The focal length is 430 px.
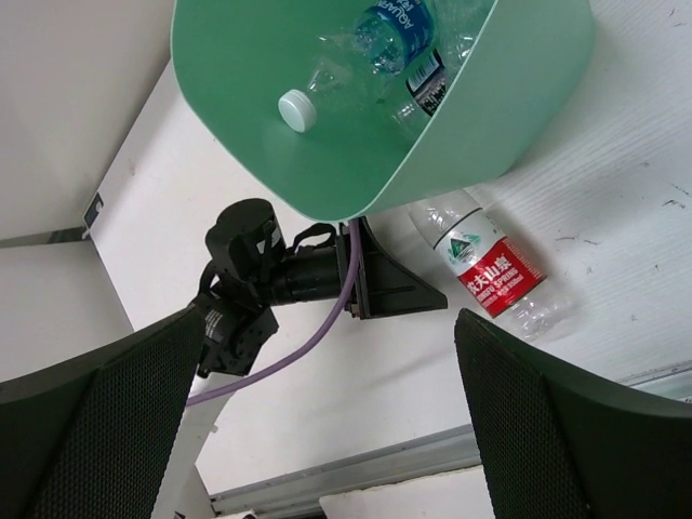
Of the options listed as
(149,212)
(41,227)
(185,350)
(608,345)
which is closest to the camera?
(185,350)

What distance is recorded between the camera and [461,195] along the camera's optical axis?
0.43 meters

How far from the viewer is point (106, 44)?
62.2cm

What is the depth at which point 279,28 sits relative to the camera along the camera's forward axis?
325 mm

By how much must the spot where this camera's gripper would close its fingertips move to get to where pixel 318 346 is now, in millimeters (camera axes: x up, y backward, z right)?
(-102, -478, -35)

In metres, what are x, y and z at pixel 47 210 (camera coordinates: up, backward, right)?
(0.121, -0.909, -0.650)

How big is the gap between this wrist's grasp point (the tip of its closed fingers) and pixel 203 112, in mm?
205

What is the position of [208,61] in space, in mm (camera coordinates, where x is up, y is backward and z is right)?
(146, -298, -98)

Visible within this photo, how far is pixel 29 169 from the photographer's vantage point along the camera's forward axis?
2.535 feet

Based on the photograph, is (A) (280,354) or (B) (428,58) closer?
(B) (428,58)

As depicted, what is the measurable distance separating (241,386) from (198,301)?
0.10 metres

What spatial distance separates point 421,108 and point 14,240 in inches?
38.51

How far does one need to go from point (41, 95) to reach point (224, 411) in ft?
2.01

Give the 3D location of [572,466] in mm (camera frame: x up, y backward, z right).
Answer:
(-34, -72, 39)

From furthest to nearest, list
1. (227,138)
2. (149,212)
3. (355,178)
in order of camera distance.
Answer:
(149,212) → (355,178) → (227,138)

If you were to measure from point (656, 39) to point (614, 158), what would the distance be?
0.09 metres

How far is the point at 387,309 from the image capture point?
0.41m

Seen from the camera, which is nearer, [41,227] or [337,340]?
[337,340]

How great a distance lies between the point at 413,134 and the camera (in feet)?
1.43

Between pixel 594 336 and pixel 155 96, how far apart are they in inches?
30.08

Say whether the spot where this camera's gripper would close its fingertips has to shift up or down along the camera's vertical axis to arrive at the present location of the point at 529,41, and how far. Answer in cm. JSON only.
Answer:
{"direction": "up", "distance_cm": 13.2}

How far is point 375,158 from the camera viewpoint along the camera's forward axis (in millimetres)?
378

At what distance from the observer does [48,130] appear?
0.71m

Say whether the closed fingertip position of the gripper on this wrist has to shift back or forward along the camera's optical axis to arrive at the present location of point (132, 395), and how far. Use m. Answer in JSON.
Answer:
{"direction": "back", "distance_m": 0.049}

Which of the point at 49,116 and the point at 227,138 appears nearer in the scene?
the point at 227,138

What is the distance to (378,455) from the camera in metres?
0.60

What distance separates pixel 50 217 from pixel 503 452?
1.10m
